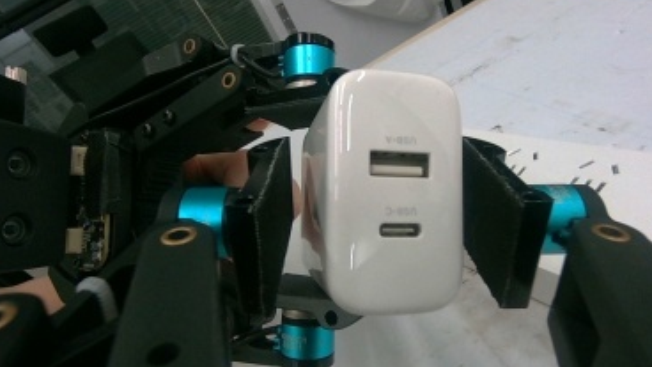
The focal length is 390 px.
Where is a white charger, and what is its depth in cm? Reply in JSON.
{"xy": [381, 146], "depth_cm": 7.7}
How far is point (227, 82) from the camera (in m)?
0.12
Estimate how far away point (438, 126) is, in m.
0.08
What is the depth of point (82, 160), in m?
0.13
